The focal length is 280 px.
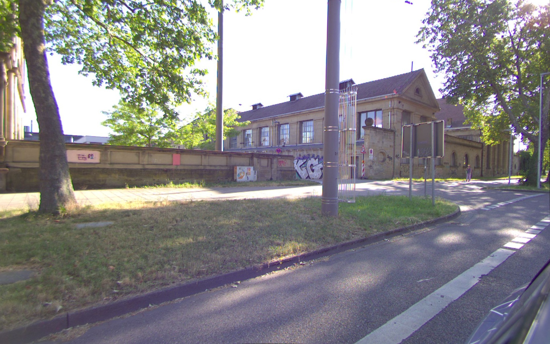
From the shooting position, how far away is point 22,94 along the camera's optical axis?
19.2 m

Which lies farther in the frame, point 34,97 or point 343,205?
point 343,205

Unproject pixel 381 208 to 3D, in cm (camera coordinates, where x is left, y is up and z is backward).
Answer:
(-322, -113, -834)

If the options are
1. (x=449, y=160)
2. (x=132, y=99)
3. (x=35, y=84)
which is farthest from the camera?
(x=449, y=160)

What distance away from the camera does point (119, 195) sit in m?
9.66

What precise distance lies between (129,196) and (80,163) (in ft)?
11.8

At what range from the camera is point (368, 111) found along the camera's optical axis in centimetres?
3004

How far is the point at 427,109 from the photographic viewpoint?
31.4 m

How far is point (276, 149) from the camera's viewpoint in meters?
33.7

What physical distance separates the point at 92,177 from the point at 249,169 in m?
7.51

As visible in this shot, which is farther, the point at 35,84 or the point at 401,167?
the point at 401,167

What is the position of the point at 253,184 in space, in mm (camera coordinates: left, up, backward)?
(909, -760, -14124)

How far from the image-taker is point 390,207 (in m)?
8.50

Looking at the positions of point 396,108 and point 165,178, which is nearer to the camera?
point 165,178

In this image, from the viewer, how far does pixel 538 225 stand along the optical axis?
7.43 metres

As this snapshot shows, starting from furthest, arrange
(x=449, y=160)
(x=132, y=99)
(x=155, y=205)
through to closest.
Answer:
(x=449, y=160) → (x=132, y=99) → (x=155, y=205)

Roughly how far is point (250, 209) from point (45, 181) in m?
4.70

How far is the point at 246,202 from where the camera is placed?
29.5 ft

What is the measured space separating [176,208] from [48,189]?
278 centimetres

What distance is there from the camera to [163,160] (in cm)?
1349

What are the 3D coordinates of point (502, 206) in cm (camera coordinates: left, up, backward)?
(-873, -137, -1073)

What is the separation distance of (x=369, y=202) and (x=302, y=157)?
72.1ft

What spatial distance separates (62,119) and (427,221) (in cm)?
924
